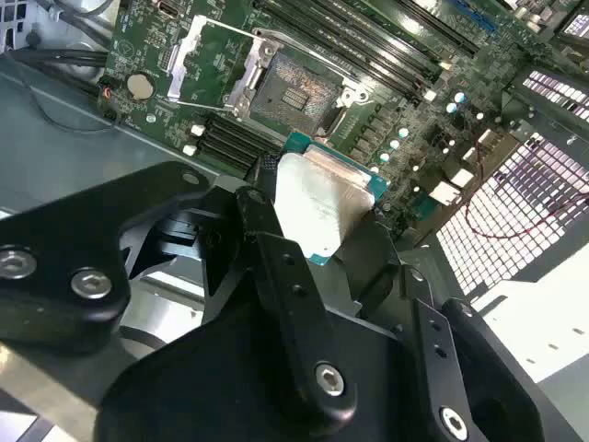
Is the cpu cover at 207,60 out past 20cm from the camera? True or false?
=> True.
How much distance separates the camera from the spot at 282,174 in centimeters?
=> It's about 14.0cm away.
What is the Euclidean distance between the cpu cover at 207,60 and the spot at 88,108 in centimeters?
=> 11.2cm
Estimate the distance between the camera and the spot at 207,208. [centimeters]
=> Roughly 10.4cm.
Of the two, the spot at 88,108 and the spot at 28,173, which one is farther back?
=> The spot at 88,108 is further.
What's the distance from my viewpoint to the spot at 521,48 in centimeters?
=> About 26.7cm.
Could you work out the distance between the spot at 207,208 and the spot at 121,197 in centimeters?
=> Approximately 2.7cm.
